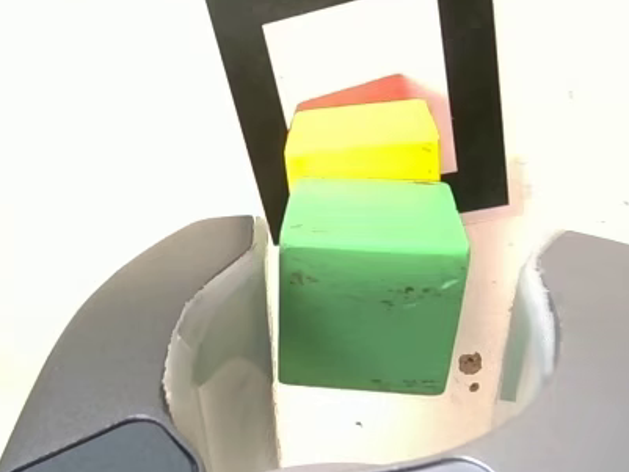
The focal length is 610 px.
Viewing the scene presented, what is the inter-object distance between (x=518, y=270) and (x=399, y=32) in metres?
0.111

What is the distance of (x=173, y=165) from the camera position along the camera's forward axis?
253 mm

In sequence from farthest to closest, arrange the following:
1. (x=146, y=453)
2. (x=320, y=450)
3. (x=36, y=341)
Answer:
(x=320, y=450)
(x=36, y=341)
(x=146, y=453)

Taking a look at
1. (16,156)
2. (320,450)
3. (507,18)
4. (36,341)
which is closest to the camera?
(507,18)

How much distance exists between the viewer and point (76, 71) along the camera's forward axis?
238mm

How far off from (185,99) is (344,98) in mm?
62

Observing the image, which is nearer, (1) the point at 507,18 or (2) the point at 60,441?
(2) the point at 60,441

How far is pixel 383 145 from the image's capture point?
0.166 meters

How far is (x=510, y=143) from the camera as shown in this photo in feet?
0.793

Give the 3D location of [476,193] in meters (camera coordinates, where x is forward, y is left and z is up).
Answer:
(0.251, -0.064, 0.016)

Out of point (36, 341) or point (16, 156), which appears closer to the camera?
point (16, 156)

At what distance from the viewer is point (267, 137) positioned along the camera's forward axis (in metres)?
0.245

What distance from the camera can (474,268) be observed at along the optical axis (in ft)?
0.873

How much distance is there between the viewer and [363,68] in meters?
0.232

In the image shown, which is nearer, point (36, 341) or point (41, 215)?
point (41, 215)

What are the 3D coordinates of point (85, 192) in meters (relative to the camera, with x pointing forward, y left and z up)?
(0.260, 0.100, 0.019)

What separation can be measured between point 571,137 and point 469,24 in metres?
0.058

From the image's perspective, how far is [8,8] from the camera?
229 millimetres

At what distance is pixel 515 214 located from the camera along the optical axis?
0.833ft

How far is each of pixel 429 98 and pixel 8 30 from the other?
0.163 metres

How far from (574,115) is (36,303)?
249 mm

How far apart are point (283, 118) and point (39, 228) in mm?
123

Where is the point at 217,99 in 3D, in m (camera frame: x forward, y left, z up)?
(0.240, 0.038, 0.053)
